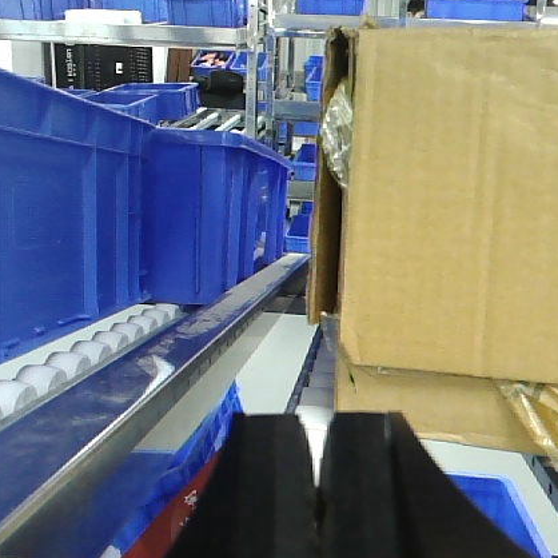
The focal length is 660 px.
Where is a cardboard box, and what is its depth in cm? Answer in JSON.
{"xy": [537, 223], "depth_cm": 29.1}
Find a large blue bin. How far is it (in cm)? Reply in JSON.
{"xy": [214, 183], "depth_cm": 62.7}
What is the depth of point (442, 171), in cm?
29.7
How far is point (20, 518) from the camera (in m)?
0.18
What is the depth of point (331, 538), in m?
0.08
